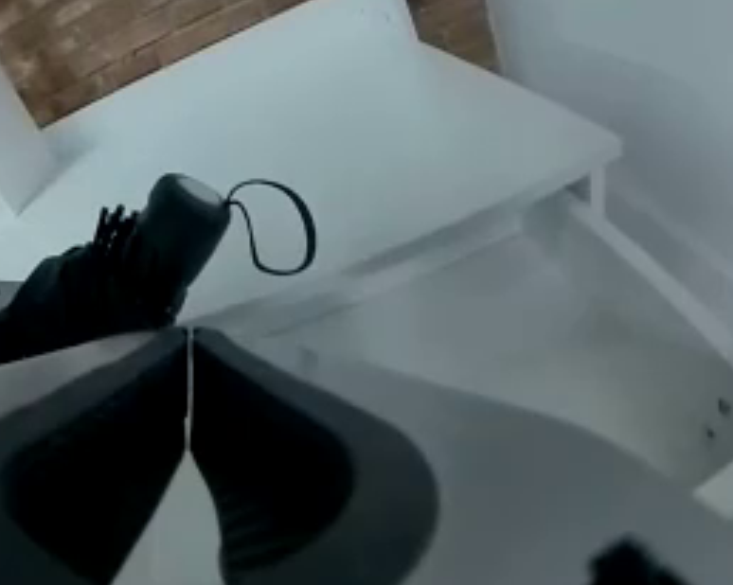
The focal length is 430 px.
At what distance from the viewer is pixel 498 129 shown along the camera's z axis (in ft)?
1.203

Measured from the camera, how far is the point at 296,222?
36.0cm

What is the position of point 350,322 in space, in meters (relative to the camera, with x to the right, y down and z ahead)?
(-0.015, 0.029, 0.452)

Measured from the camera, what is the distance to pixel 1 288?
208mm

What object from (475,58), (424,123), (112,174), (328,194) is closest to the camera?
(328,194)

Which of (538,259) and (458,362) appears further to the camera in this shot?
(538,259)

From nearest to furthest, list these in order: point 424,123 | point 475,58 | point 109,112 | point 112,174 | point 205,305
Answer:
point 205,305 → point 424,123 → point 112,174 → point 109,112 → point 475,58

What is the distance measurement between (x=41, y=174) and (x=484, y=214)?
0.762m

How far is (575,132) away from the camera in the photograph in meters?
0.335

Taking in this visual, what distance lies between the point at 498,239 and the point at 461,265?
46mm

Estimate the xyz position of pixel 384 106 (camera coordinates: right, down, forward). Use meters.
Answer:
(0.029, -0.195, 0.455)

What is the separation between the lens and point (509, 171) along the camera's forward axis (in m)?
0.328

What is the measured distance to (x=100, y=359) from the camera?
9.2 centimetres

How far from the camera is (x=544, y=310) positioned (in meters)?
0.405

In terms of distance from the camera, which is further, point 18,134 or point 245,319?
point 18,134

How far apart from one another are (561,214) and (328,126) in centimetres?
24.9

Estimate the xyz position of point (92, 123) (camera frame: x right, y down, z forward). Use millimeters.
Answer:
(-525, -306, 681)

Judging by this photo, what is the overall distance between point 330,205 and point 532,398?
0.215 meters

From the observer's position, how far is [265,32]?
667 millimetres

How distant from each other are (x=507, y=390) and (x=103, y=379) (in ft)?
1.091

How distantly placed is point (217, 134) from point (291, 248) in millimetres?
295

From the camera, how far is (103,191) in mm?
526

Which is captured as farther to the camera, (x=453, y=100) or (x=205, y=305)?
(x=453, y=100)
